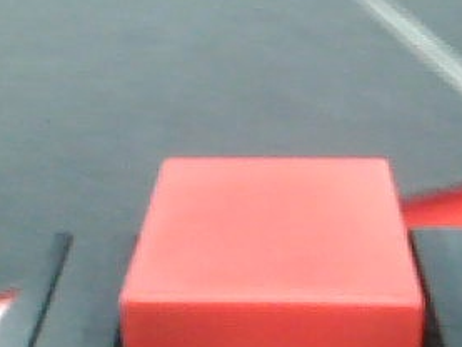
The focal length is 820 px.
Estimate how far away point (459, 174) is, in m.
0.542
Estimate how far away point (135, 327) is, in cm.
8.9
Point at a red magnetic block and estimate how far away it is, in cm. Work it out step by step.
Pixel: (272, 301)
Edges: (122, 323), (422, 323)
Size in pixels = 422 - 122 = 300 px
Actual size ≈ 3.2 cm
Depth = focal length × actual size / size in pixels = 820 × 3.2 / 300 = 8.7 cm
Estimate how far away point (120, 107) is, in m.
0.609
